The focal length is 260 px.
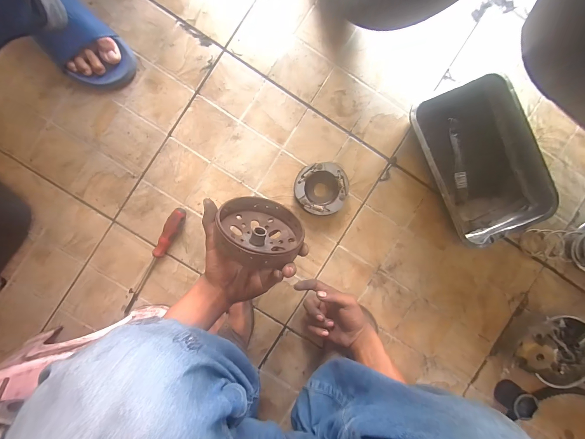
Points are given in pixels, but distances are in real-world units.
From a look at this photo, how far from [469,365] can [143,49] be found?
0.935m

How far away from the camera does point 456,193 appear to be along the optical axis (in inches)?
21.35

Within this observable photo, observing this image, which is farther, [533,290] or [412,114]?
[533,290]

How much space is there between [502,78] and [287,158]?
0.439 meters

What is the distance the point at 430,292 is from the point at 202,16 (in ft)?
2.386

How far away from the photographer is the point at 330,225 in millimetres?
544

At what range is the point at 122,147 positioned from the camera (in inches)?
20.39

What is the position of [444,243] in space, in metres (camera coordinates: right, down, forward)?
(0.318, 0.051, 0.551)

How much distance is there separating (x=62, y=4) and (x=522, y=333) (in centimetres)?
102.3

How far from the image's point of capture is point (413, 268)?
0.555 meters

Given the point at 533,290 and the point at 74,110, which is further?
the point at 533,290

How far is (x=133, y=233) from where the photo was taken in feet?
1.719

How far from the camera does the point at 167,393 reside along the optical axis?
14.5cm

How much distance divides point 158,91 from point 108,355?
52.1cm

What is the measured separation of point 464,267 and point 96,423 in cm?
61.2

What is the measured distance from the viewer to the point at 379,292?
55.3 centimetres

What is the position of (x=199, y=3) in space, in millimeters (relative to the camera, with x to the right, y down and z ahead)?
(-185, -428, 522)

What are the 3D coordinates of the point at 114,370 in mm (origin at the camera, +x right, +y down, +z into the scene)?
(-98, 83, 146)

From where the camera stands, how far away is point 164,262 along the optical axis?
527 millimetres

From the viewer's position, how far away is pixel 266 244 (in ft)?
1.222
